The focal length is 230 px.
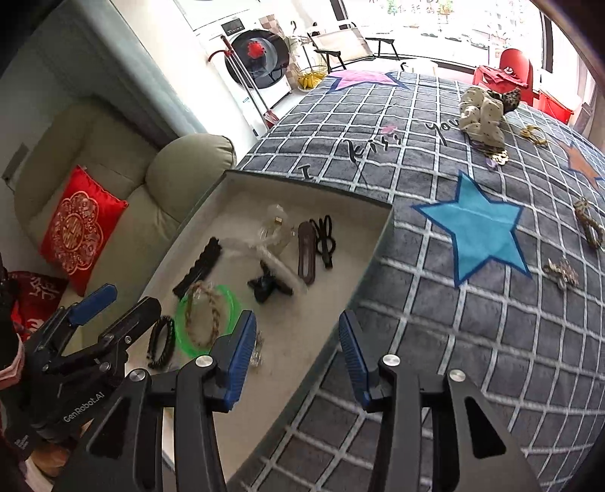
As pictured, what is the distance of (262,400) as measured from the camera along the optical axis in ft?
0.53

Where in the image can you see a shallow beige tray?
(374, 242)

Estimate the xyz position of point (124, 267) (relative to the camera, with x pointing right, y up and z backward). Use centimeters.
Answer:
(-45.2, -2.2, -49.2)

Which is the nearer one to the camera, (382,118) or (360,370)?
(360,370)

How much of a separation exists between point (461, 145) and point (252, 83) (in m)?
1.13

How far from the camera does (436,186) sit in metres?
0.20

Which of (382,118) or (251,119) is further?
(251,119)

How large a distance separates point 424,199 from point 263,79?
173.8 cm

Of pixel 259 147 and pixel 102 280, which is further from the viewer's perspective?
pixel 102 280

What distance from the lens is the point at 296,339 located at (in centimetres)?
17.9

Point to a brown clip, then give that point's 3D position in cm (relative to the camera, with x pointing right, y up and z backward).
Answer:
[306, 252], at (1.0, 0.6, -20.5)

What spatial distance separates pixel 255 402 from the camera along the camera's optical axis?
6.45 inches

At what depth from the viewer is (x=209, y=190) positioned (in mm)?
271

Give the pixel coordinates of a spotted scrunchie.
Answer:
[482,114]

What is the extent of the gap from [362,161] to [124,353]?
0.29 meters

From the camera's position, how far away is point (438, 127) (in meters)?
0.24

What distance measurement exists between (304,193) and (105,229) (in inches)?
31.64

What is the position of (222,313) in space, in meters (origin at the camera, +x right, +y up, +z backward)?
(-0.066, -0.049, -0.199)

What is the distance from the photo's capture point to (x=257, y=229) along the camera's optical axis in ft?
0.81

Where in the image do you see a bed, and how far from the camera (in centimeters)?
[435, 265], 17.0 centimeters

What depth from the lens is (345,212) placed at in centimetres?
20.5

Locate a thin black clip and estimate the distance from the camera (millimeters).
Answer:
(325,238), 210 millimeters
